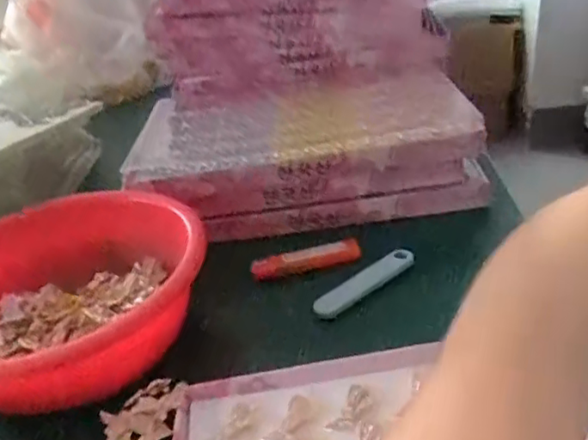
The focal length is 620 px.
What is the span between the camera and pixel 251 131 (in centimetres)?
58.2

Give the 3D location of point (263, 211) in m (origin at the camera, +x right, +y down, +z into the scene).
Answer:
(-0.025, -0.007, 0.507)

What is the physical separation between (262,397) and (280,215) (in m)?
0.199

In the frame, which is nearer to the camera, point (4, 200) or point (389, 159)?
point (389, 159)

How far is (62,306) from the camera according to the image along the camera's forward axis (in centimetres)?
43.9

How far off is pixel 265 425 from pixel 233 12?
437mm

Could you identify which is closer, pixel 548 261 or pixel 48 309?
pixel 548 261

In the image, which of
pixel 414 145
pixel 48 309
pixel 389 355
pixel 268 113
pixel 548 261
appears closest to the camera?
pixel 548 261

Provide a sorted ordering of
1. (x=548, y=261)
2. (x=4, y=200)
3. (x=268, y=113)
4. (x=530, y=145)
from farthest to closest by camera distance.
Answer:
(x=530, y=145) → (x=268, y=113) → (x=4, y=200) → (x=548, y=261)

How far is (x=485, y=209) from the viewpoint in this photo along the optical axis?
0.508 meters

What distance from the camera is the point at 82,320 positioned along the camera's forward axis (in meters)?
0.407

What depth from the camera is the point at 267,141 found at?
554 millimetres

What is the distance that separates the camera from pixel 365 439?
30.4 cm

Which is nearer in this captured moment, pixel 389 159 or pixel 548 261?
pixel 548 261

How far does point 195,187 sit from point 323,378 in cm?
20.7

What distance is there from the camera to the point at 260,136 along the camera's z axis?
22.29 inches

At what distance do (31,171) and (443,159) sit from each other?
0.389 m

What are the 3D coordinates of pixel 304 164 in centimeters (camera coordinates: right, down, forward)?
(0.8, -4.4, 48.4)

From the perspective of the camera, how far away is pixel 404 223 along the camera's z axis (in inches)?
20.23

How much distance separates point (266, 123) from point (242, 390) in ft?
1.047

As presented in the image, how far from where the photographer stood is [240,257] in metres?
0.526

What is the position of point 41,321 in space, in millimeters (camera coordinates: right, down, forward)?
(-172, 70, 420)

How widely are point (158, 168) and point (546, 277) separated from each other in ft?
1.114
